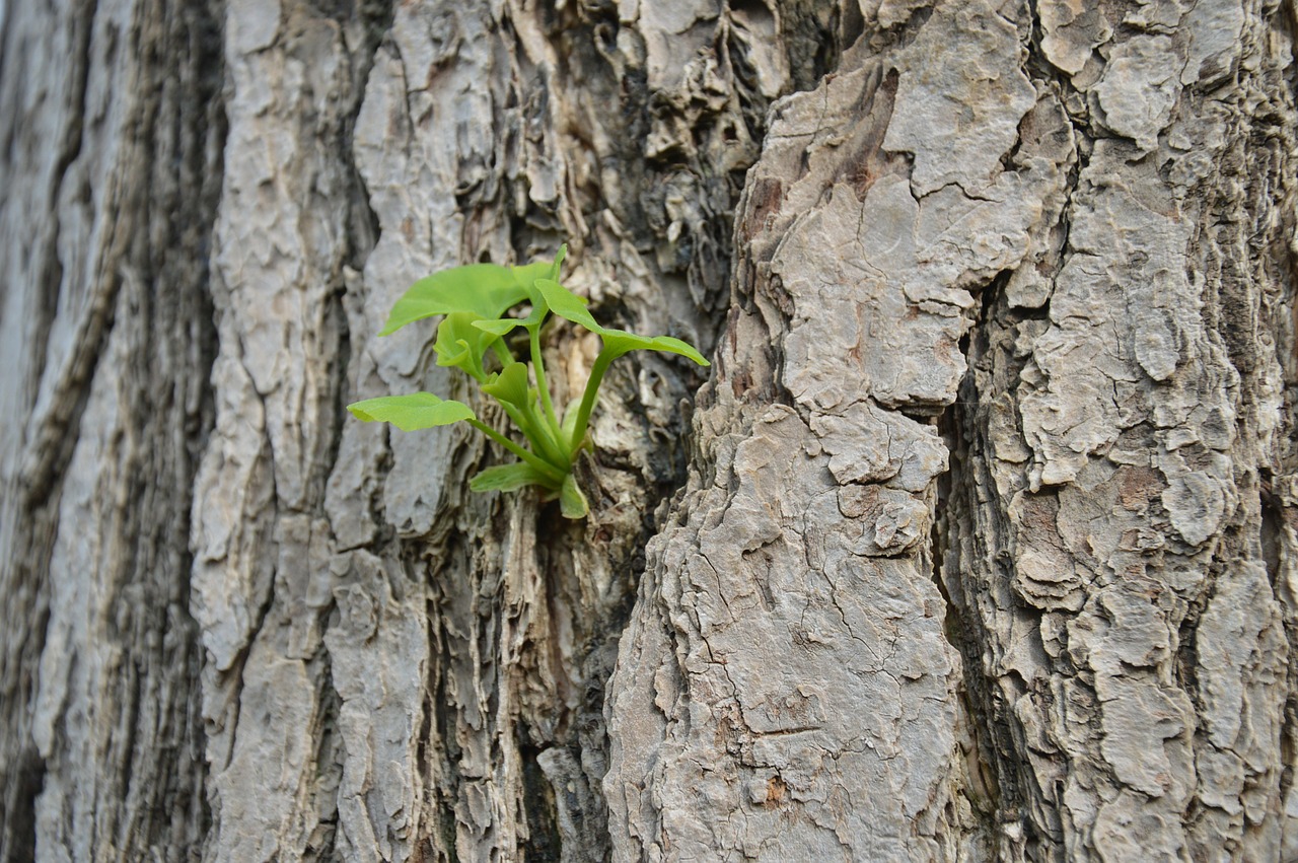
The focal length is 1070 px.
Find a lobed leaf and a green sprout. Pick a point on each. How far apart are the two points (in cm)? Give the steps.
Lobed leaf: at (464, 292), depth ~ 30.8 cm
Green sprout: at (508, 375), depth ~ 28.9 cm
Offset in the image plane ~ 2.9 cm
Depth offset = 30.8 - 28.9 = 1.9 cm
Distance = sqrt(offset in the image plane**2 + depth offset**2) = sqrt(2.9**2 + 1.9**2) = 3.5 cm
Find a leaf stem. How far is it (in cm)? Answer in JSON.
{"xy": [544, 385], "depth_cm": 30.2}
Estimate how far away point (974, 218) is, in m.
0.299
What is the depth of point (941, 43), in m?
0.314
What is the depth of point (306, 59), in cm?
37.3
